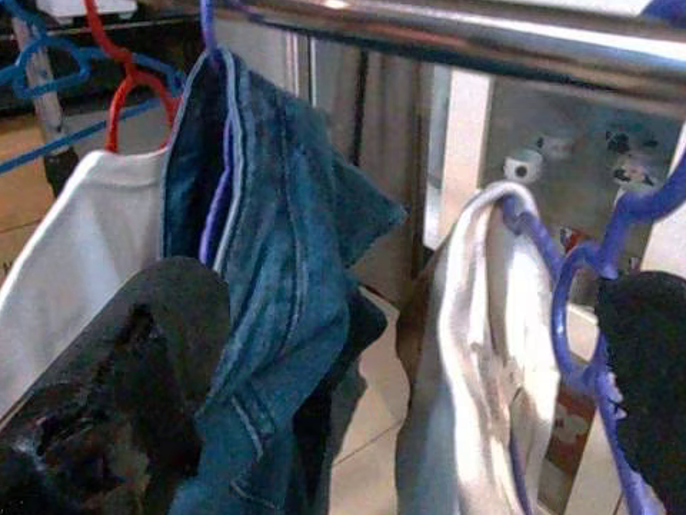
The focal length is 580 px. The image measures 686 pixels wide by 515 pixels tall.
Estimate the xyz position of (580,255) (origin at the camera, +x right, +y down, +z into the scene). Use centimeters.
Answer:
(6.7, -0.1, 16.1)

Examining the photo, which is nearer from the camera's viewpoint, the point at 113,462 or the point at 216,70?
the point at 113,462

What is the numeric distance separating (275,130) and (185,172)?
0.058 m

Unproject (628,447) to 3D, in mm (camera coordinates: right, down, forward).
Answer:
(47, 31, 96)

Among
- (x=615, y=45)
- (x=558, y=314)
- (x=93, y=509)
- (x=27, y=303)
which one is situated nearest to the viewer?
(x=93, y=509)

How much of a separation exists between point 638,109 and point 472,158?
2.236 ft

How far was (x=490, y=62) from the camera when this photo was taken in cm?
15.4

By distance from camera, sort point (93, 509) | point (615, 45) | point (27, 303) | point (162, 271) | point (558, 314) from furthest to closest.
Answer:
1. point (27, 303)
2. point (558, 314)
3. point (615, 45)
4. point (162, 271)
5. point (93, 509)

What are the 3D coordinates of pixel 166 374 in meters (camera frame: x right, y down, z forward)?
(-0.023, 0.015, 0.078)

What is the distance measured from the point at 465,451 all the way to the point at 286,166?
0.135 metres

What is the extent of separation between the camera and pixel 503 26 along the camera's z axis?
0.484ft

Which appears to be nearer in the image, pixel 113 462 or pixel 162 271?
pixel 113 462

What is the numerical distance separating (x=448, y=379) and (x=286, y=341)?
0.066 metres

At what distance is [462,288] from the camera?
0.831 feet

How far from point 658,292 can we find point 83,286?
0.280 metres

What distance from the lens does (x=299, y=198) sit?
0.248 m

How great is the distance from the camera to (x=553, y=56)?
140mm

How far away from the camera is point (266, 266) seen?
23.1 cm

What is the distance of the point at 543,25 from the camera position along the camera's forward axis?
141mm

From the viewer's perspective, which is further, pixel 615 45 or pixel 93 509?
pixel 615 45

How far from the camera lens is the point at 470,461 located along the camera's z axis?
0.665ft

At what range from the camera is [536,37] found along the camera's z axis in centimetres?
14.2

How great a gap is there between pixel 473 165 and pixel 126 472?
777 mm
